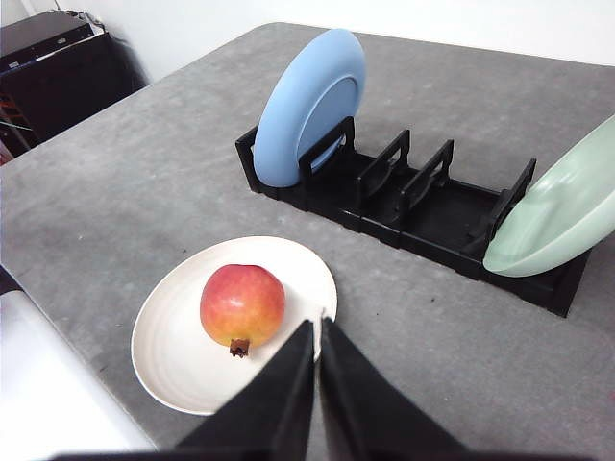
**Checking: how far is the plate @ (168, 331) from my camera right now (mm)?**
437mm

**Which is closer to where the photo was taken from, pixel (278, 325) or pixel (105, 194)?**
Pixel (278, 325)

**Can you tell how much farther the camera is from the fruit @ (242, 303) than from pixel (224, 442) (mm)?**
316mm

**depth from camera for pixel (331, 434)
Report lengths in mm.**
94mm

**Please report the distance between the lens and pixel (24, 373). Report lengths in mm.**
442mm

